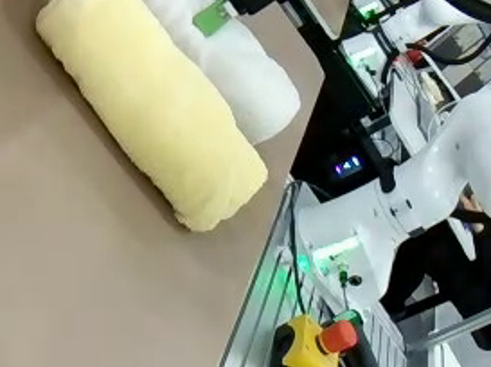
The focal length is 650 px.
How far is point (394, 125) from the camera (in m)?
2.14
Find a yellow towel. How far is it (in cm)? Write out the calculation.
Pixel: (168, 117)
Edge pixels: (110, 129), (193, 64)
Apparent size = √((193 − 110)² + (129 − 64)²) = 105 px
True size ≈ 8.0 cm
Distance = focal length × true size ÷ apparent size = 650 × 8.0 ÷ 105 = 49.5 cm
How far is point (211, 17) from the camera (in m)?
0.58
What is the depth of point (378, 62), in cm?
203.1
